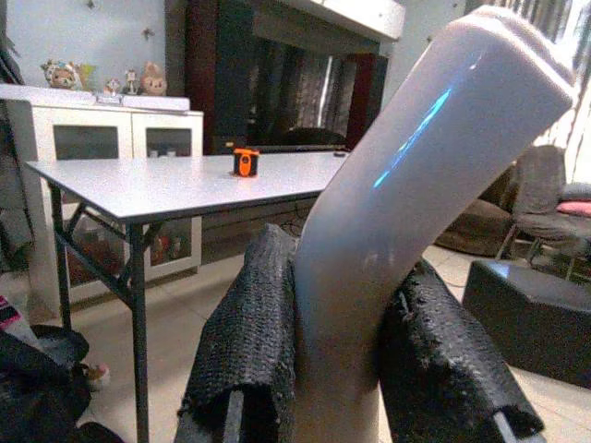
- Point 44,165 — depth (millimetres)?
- ~986 mm.
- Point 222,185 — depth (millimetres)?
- ~960 mm.
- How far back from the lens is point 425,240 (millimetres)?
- ~76 mm.
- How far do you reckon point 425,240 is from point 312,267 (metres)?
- ~0.02 m.
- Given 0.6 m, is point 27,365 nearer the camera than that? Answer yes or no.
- No.
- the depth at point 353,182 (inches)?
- ~3 in.
